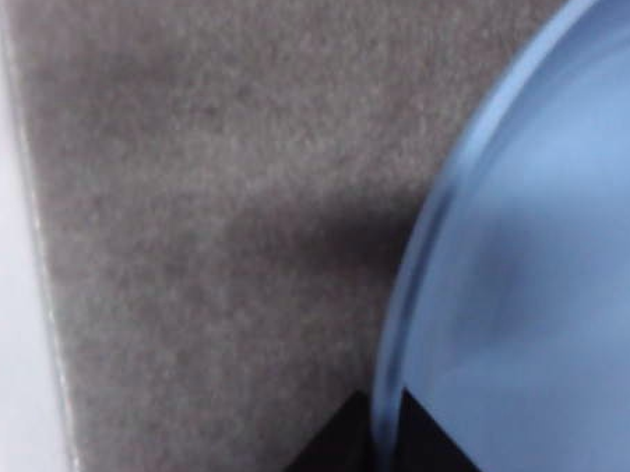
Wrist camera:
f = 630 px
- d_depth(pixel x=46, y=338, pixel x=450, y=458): 2.0 inches
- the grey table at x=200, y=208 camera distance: 5.7 inches
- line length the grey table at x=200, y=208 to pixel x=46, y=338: 1.7 inches
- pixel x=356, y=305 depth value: 6.0 inches
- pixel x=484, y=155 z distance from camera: 5.3 inches
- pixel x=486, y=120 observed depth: 5.3 inches
